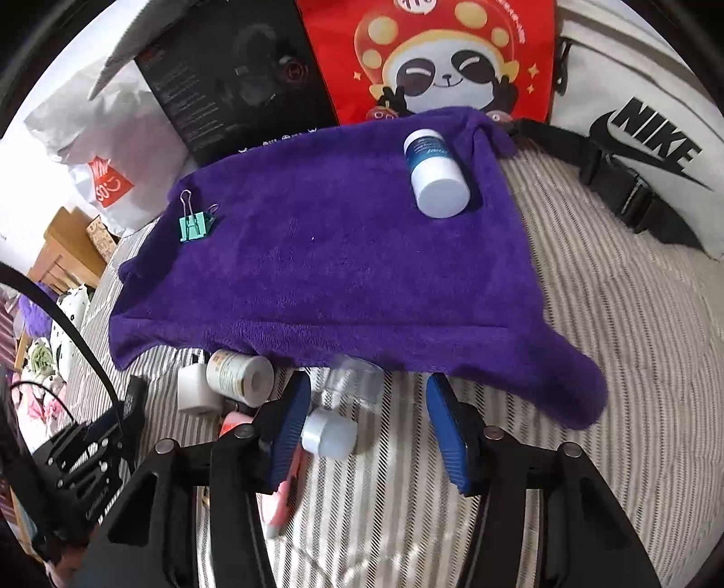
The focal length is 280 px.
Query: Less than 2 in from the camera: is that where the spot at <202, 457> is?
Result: no
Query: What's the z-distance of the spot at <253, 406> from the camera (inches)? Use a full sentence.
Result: The spot at <253, 406> lies at roughly 5.5 in from the camera.
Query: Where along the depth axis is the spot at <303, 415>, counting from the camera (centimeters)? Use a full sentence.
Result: The depth of the spot at <303, 415> is 10.2 cm.
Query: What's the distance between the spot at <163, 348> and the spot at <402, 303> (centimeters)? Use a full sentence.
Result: The distance from the spot at <163, 348> to the spot at <402, 303> is 20.4 cm.
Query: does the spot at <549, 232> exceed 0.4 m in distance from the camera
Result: no
